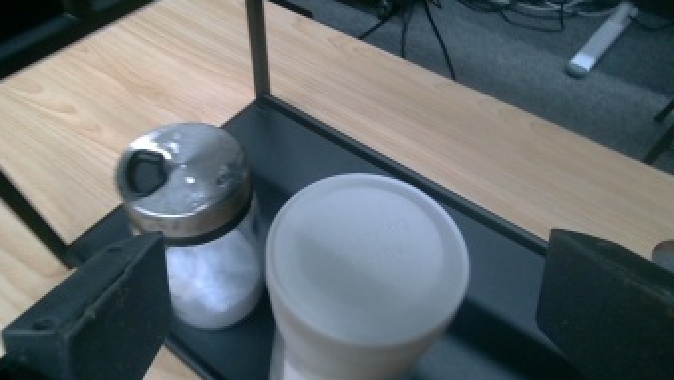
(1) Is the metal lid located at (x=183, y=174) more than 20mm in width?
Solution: yes
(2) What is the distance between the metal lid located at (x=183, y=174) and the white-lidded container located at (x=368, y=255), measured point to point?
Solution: approximately 92mm
